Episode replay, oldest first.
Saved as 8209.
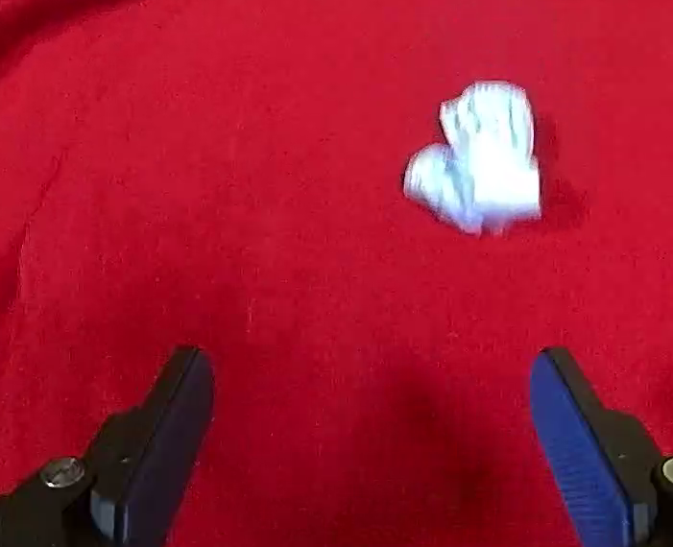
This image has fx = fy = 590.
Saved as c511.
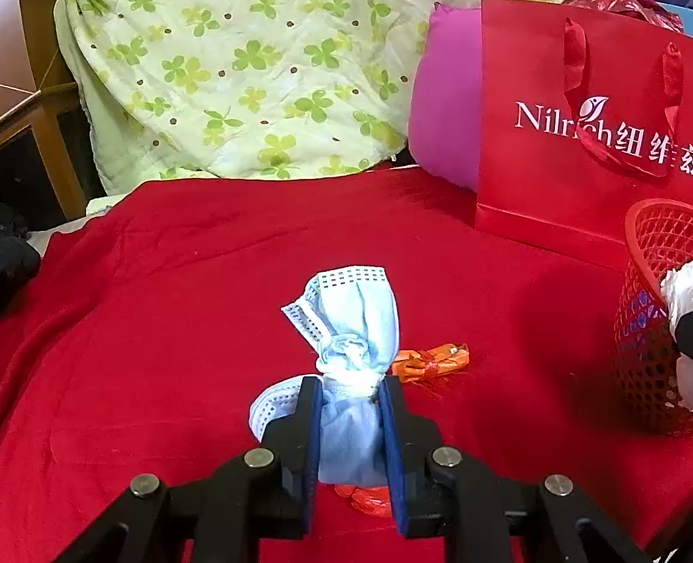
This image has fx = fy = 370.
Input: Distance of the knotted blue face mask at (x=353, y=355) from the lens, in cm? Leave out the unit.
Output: 12.3
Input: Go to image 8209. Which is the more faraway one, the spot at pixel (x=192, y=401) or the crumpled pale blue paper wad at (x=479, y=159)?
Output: crumpled pale blue paper wad at (x=479, y=159)
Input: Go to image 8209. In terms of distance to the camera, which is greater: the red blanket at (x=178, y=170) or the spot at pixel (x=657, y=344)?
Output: red blanket at (x=178, y=170)
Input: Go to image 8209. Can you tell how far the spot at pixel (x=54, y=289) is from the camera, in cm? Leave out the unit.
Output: 22.2
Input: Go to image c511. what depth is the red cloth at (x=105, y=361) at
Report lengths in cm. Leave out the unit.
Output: 40.7
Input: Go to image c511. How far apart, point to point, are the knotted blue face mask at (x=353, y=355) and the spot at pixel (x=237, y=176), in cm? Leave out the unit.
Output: 83.5
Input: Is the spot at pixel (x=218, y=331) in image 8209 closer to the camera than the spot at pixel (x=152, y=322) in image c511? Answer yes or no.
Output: yes
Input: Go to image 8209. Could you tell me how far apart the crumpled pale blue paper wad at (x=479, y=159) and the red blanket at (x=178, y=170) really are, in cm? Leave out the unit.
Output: 13.6
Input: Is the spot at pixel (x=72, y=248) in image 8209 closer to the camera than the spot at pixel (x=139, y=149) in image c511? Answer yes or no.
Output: yes
